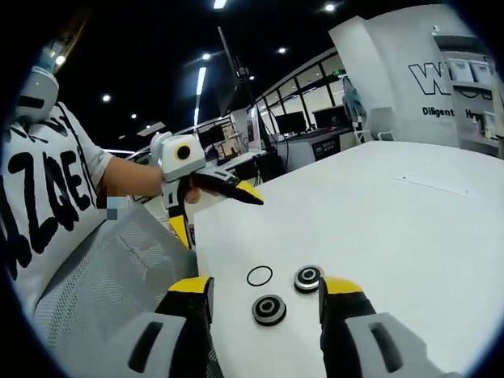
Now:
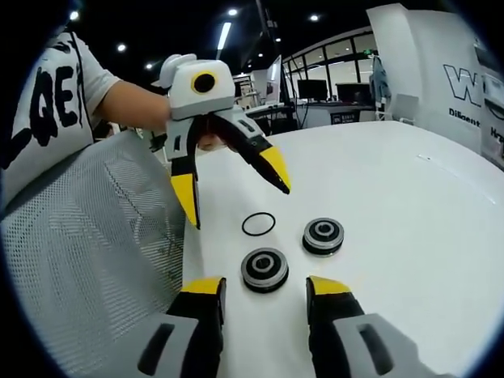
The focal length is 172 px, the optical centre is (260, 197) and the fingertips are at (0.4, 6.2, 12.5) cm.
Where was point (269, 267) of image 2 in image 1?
[272, 308]
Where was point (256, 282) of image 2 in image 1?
[264, 319]
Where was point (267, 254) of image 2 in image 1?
[269, 299]
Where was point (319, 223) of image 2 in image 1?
[306, 271]
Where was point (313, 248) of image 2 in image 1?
[304, 289]
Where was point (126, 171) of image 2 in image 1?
[138, 239]
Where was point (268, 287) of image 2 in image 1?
[273, 321]
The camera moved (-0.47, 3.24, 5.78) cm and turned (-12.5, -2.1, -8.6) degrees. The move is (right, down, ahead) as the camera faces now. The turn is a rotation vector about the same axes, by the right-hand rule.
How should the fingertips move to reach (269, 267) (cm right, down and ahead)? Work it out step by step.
In image 1: (272, 308)
Lens distortion: too large to triangulate
Depth by eye ≈ 14.0 cm
Right of the camera ≈ 0.8 cm
Down from the camera ≈ 6.0 cm
From the fingertips = (right, down, depth) - fingertips = (0.8, 6.0, 14.0) - (0.4, 6.2, 12.5) = (0.4, -0.2, 1.5) cm
Between the fingers? maybe
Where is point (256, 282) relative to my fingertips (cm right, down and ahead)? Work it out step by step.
In image 1: (264, 319)
Lens distortion: too large to triangulate
Depth by eye ≈ 13.2 cm
Right of the camera ≈ -0.3 cm
Down from the camera ≈ 7.2 cm
From the fingertips = (right, down, depth) - fingertips = (-0.3, 7.2, 13.2) - (0.4, 6.2, 12.5) = (-0.7, 1.0, 0.7) cm
Between the fingers? maybe
